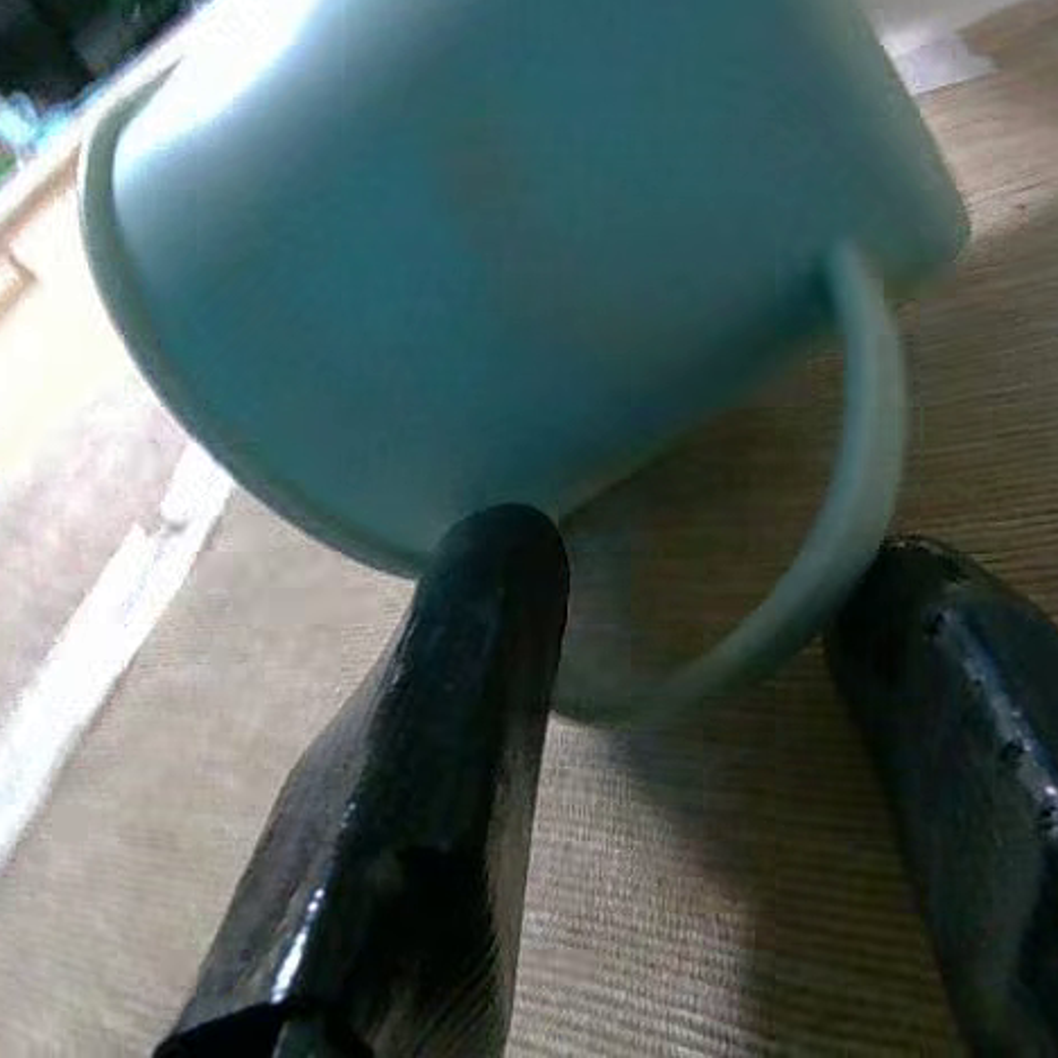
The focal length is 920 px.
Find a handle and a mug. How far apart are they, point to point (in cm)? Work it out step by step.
Handle: pixel (853, 516), depth ~ 8.8 cm
Mug: pixel (441, 243), depth ~ 9.4 cm
Difference in the image plane ~ 4.9 cm
Depth difference = 9.4 - 8.8 = 0.6 cm
Total distance = sqrt(difference in the image plane**2 + depth difference**2) = sqrt(4.9**2 + 0.6**2) = 4.9 cm
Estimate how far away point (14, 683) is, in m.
0.23
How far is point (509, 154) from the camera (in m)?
0.09
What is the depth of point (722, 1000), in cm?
8.4
